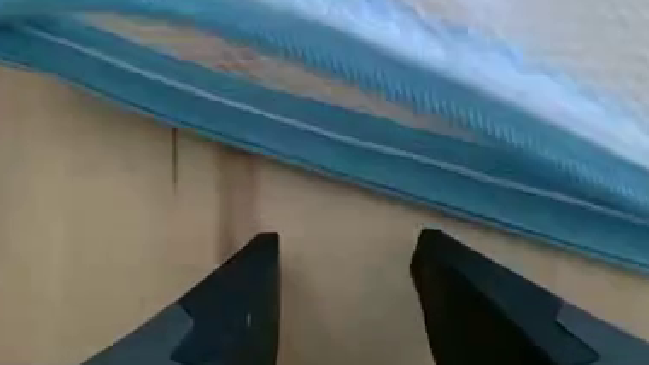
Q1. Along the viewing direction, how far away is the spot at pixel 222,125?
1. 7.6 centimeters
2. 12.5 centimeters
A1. 2

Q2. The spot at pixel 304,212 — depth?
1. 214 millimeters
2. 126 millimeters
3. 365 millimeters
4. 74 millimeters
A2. 2

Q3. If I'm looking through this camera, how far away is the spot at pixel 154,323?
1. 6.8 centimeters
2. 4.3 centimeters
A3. 1

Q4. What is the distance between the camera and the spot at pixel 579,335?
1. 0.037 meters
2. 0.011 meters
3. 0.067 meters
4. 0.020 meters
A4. 3

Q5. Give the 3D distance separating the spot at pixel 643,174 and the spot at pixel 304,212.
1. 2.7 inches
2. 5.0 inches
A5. 1

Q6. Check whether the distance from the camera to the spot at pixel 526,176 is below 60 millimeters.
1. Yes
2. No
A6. 2

